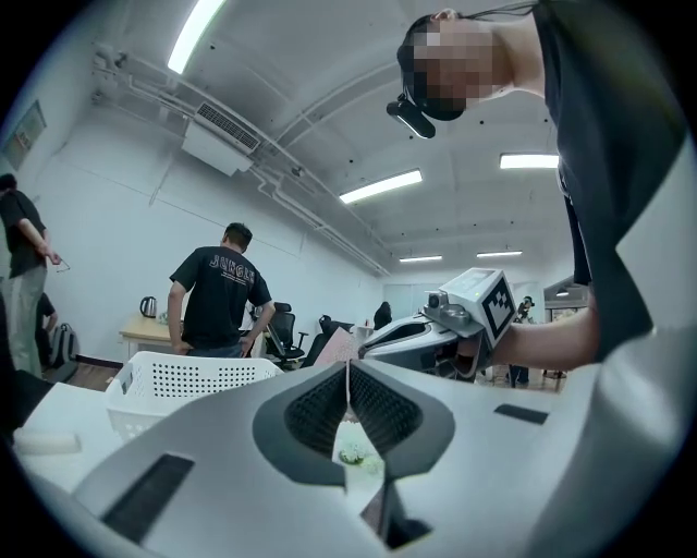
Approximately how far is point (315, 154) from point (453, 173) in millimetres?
2601

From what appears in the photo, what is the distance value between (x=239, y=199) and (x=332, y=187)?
1949mm

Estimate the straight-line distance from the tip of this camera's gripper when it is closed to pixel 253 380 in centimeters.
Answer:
49.8

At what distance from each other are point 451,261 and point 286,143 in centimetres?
564.2

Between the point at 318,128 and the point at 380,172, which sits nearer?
the point at 318,128

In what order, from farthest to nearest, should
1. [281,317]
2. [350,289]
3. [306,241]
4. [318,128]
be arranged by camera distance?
[350,289] → [306,241] → [281,317] → [318,128]

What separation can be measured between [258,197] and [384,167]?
2.39 m

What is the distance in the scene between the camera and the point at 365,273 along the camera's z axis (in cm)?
558.6

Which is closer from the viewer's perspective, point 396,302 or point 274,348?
point 274,348

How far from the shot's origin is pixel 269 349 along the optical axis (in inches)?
90.69

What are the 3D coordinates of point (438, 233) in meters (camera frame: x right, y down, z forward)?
(2.843, -1.401, 4.698)

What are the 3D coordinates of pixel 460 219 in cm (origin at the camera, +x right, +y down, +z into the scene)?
(307.3, -161.0, 385.8)

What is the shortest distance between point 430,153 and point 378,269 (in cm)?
386.8

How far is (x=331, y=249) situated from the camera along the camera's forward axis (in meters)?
4.23

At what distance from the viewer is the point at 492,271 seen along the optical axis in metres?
0.16

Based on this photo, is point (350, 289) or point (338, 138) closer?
point (338, 138)

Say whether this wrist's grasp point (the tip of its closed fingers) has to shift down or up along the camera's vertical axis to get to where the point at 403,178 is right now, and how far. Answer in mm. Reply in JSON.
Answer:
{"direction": "up", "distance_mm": 1339}

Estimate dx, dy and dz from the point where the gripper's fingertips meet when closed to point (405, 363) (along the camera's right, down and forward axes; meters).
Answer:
(0.050, 0.031, 0.038)

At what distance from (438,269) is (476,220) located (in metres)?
2.07

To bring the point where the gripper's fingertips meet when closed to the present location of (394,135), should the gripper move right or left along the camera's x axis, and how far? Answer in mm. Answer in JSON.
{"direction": "right", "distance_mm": 715}

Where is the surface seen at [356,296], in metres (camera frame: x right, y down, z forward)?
(0.278, 0.577, 5.054)

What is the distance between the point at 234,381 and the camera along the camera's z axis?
1.233 feet

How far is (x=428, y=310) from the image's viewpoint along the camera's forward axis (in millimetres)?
210

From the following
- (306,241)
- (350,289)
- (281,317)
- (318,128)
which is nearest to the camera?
(318,128)

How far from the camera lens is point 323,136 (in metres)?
2.11

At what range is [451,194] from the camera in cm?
307.7

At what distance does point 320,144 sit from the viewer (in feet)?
7.42
